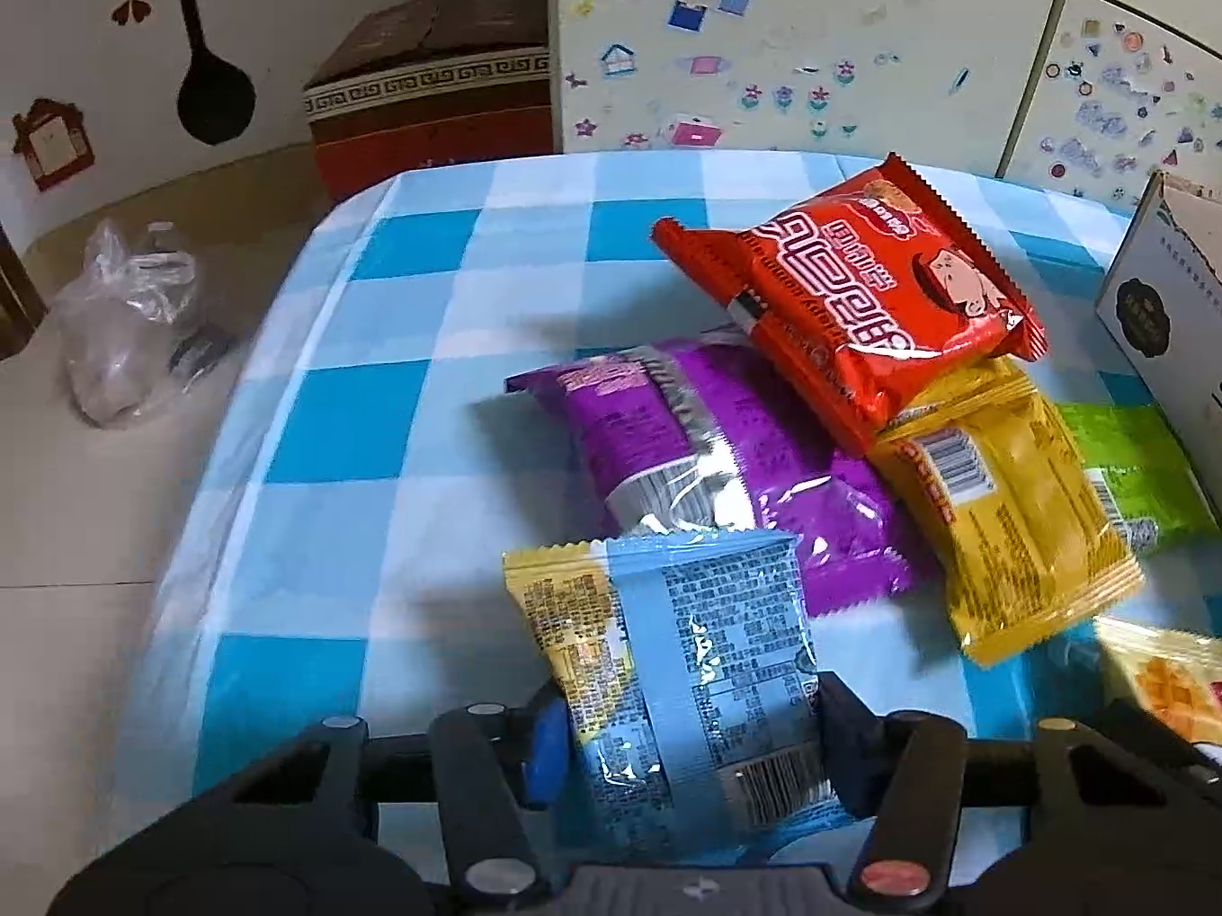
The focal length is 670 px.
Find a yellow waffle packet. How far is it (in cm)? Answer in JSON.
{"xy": [981, 456], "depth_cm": 17.7}
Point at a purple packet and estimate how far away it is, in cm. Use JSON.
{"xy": [691, 435], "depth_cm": 17.1}
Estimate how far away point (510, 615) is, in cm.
17.5
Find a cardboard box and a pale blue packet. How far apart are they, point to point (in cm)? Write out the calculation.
Cardboard box: pixel (441, 78), depth: about 40.1 cm
Pale blue packet: pixel (676, 642), depth: about 13.3 cm
Gap in the image plane: about 41.5 cm
Depth gap = 40.1 - 13.3 = 26.8 cm
Straight-line distance = sqrt(gap in the image plane^2 + depth gap^2) = sqrt(41.5^2 + 26.8^2) = 49.4 cm
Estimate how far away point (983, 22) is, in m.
0.257
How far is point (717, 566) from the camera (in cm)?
14.0
